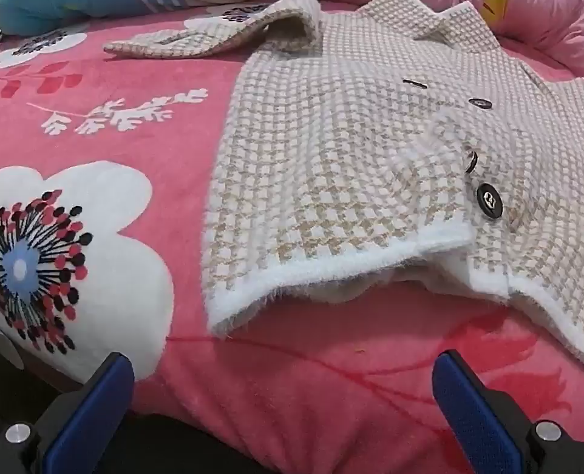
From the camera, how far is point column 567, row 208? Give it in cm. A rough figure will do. 27
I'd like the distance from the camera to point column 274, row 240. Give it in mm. 205
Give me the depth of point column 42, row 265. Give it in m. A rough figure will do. 0.23
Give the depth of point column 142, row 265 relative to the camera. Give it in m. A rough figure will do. 0.23
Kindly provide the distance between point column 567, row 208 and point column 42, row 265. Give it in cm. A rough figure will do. 43
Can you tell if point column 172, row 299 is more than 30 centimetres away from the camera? Nope.
